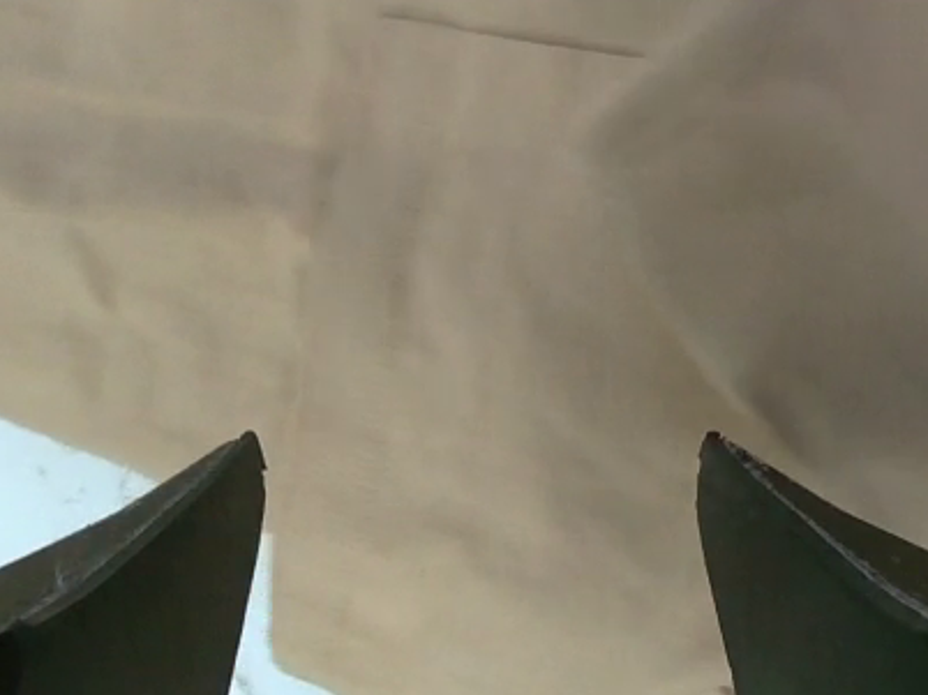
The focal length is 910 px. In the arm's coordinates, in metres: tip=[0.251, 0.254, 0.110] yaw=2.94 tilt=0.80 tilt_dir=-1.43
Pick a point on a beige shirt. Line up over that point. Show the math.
Beige shirt: pixel (481, 213)
Going straight down, the gripper lands at: (573, 392)
Error right in the picture ≈ -0.024 m
Error up in the picture ≈ 0.042 m
Picture right, in the arm's axes = (cos(yaw), sin(yaw)) = (cos(2.94), sin(2.94)) = (-0.980, 0.200)
Picture up, in the arm's axes = (-sin(yaw), cos(yaw)) = (-0.200, -0.980)
Move = error right × picture right + error up × picture up = -0.024 × (-0.980, 0.200) + 0.042 × (-0.200, -0.980) = (0.015, -0.046) m
Target = tip + move = (0.251, 0.254) + (0.015, -0.046) = (0.266, 0.208) m
Length of the move = √(0.015² + (-0.046)²) = 0.048 m
Already lined up (within 0.02 m)? 0.048 ≥ 0.02, so no
